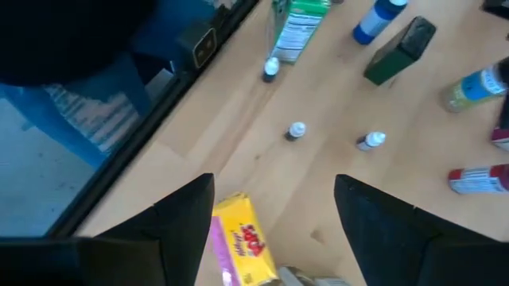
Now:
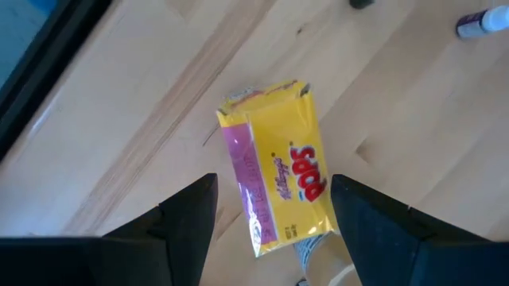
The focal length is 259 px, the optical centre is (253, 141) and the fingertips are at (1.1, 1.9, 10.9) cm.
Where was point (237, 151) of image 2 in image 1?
[214, 231]
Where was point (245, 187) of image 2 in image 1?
[218, 252]
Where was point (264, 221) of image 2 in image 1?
[231, 272]
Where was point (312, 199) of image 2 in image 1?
[257, 255]
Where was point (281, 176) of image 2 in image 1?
[238, 243]
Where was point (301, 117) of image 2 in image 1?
[245, 209]
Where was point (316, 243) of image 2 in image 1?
out of view
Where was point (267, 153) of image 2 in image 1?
[229, 230]
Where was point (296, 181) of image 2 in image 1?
[246, 245]
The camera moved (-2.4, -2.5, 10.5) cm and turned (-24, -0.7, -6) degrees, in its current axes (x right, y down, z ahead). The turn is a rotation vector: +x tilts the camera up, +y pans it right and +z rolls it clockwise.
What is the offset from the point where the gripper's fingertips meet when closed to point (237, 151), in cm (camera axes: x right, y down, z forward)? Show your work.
Match in image 1: (214, 231)
Lens distortion: small
With the camera's turn undone = (214, 231) rotated by (24, 0.7, 6) degrees = (216, 115)
Parallax in y = 115 - 151 = -36 px
Pixels from centre = 115 - 141 = -26 px
Depth = (focal length * move down - pixels from centre * move ahead) / parallax = (259 * (-2.5) - (-26) * 10.5) / (-36) = (-647.5 - (-273)) / (-36) = -374.5 / (-36) = 10.4 cm
Right of the camera = (x - centre x) * depth / focal length = (237 - 253) * 10.4 / 259 = -0.6 cm
Down from the camera = (y - centre y) * depth / focal length = (151 - 141) * 10.4 / 259 = 0.4 cm
From the fingertips = (right, down, depth) - fingertips = (-0.6, 0.4, 10.4) - (1.1, 1.9, 10.9) = (-1.7, -1.5, -0.5) cm
Would the fingertips close on that exact spot? maybe
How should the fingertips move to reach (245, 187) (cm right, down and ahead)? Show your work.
Match in image 1: (218, 252)
Lens distortion: small
With the camera's turn undone = (218, 252) rotated by (24, 0.7, 6) degrees = (219, 134)
Parallax in y = 134 - 187 = -53 px
Pixels from centre = 134 - 141 = -7 px
Depth = (focal length * move down - pixels from centre * move ahead) / parallax = (259 * (-2.5) - (-7) * 10.5) / (-53) = (-647.5 - (-73.5)) / (-53) = -574 / (-53) = 10.8 cm
Right of the camera = (x - centre x) * depth / focal length = (245 - 253) * 10.8 / 259 = -0.3 cm
Down from the camera = (y - centre y) * depth / focal length = (187 - 141) * 10.8 / 259 = 1.9 cm
From the fingertips = (right, down, depth) - fingertips = (-0.3, 1.9, 10.8) - (1.1, 1.9, 10.9) = (-1.4, 0.0, -0.1) cm
Would the fingertips close on that exact spot? yes
